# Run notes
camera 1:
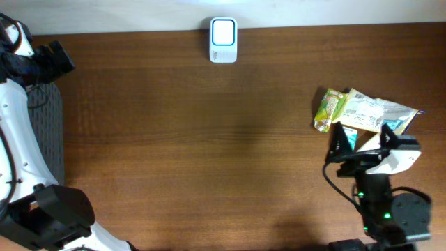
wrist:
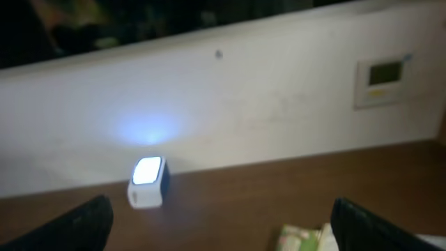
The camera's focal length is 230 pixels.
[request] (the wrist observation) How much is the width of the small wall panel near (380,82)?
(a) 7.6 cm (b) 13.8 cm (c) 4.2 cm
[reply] b
